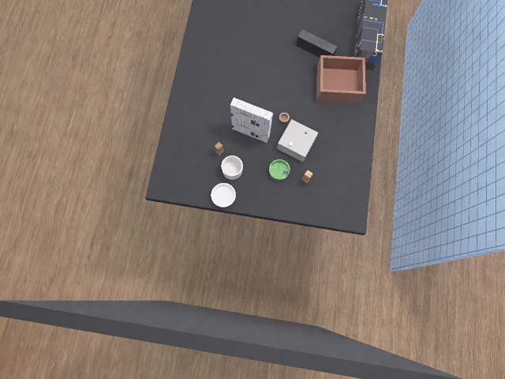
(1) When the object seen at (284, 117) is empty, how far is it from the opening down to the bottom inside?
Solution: 12 mm
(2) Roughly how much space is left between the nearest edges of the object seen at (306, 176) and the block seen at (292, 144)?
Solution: 41 mm
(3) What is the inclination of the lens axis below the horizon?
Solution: 75 deg
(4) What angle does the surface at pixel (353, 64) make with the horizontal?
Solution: 90 deg
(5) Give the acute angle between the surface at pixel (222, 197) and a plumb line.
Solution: 90 deg
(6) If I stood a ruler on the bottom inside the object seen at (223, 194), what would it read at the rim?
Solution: 13 mm
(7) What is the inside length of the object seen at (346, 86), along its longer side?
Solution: 115 mm
